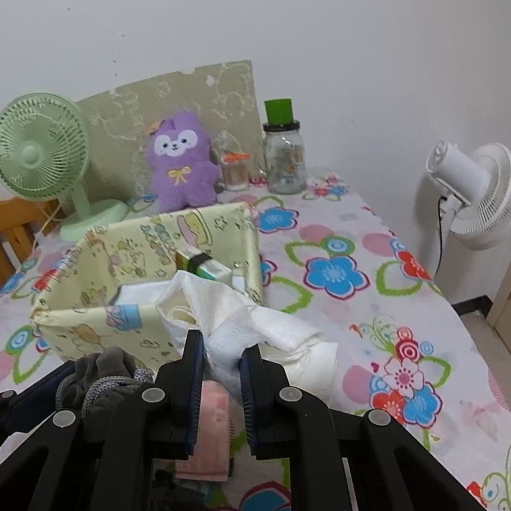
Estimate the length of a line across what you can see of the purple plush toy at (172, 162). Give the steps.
Real size ≈ 12.1 cm
Opposite edges: (150, 167), (209, 155)
Size in pixels = √((209 − 150)² + (167 − 155)²) = 60 px
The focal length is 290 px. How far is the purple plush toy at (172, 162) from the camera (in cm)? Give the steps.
Depth = focal length × real size ÷ size in pixels = 290 × 12.1 ÷ 60 = 58.5 cm
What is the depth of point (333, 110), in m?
0.565
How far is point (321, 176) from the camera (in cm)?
59.4
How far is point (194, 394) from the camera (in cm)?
7.9
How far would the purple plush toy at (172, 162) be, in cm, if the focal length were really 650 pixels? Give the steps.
Depth = focal length × real size ÷ size in pixels = 650 × 12.1 ÷ 60 = 131.1 cm
